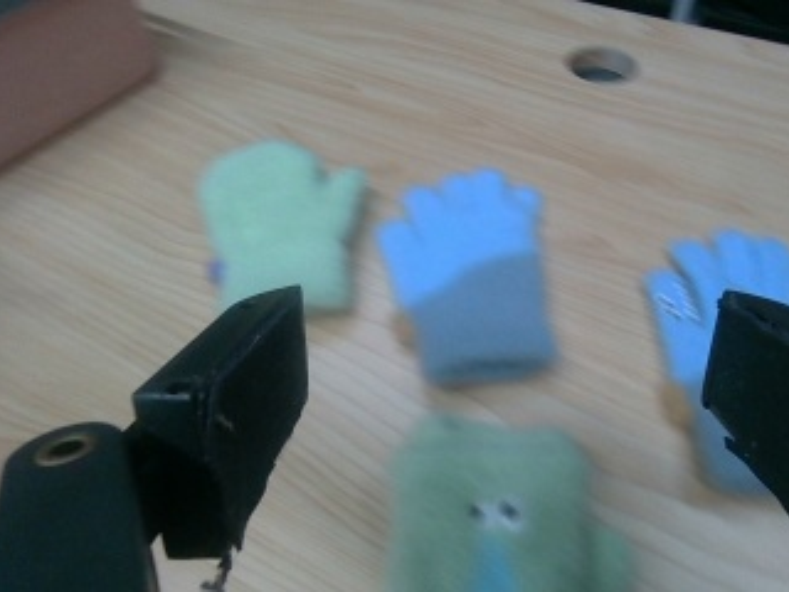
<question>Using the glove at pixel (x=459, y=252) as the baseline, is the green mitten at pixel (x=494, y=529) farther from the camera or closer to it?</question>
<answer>Closer</answer>
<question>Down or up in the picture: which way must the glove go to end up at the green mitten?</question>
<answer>Down</answer>
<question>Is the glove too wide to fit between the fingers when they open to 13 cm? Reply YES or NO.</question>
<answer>NO</answer>
